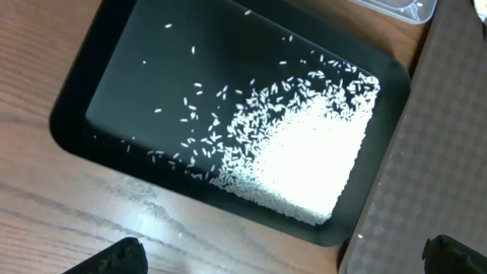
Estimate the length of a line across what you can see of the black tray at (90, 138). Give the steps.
Actual size ≈ 30.1 cm
Opposite edges: (87, 35), (383, 154)
Size in pixels = √((383 - 87)² + (154 - 35)²) = 319 px
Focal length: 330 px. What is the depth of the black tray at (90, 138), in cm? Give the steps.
Depth = focal length × actual size / size in pixels = 330 × 30.1 / 319 = 31.1 cm
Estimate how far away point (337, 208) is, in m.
0.34
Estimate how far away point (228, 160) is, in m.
0.32
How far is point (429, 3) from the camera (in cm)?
35.1
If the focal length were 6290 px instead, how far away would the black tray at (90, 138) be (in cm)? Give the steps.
Depth = focal length × actual size / size in pixels = 6290 × 30.1 / 319 = 593.5 cm
